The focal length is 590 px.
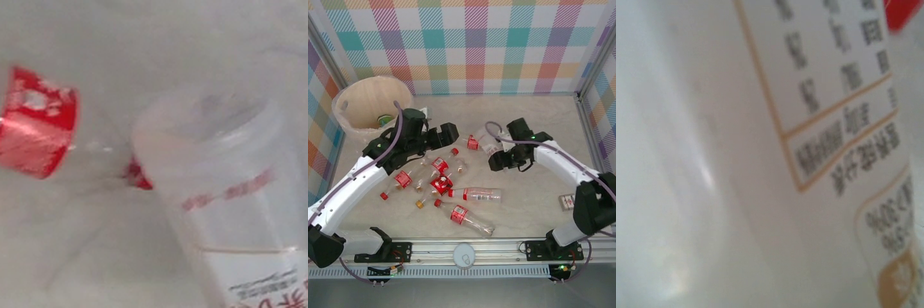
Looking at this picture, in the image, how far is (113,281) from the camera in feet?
1.361

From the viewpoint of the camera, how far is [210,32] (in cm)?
54.7

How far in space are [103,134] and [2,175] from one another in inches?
3.49

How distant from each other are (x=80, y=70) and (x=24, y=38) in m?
0.048

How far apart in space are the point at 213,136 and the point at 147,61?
0.253 m

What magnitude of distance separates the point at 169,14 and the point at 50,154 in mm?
221

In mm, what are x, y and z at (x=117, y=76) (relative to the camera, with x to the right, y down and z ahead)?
(-29, -61, 466)

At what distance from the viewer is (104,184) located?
43.3 cm

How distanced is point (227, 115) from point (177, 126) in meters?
0.022

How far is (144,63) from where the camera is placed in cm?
48.8

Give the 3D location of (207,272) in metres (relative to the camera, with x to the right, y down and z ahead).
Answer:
(0.025, 0.055, 0.274)

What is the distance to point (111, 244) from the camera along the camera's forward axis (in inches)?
16.59

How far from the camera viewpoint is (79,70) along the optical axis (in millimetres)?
446

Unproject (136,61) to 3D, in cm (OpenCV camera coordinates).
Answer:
(-1.4, -7.5, 48.3)

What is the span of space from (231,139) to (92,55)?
0.236 metres

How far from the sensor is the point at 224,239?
10.37 inches

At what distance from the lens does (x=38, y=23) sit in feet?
1.429

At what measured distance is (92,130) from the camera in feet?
1.440
